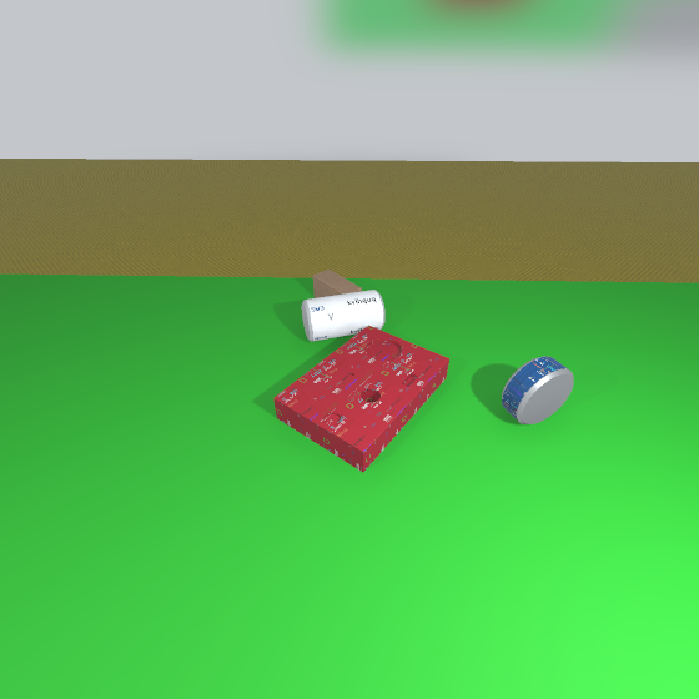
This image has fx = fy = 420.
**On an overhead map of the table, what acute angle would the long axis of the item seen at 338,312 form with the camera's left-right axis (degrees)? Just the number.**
16

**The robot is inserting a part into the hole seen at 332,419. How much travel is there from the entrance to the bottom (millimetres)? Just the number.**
3

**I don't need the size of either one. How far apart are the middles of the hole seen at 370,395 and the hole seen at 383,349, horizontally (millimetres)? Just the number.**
97

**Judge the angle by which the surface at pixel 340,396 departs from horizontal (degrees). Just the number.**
0

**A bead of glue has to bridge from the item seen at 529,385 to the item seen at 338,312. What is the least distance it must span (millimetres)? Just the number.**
218

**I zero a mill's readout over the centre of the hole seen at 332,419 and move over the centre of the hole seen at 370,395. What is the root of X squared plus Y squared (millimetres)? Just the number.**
61

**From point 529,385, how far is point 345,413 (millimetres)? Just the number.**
215

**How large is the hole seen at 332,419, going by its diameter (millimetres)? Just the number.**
21

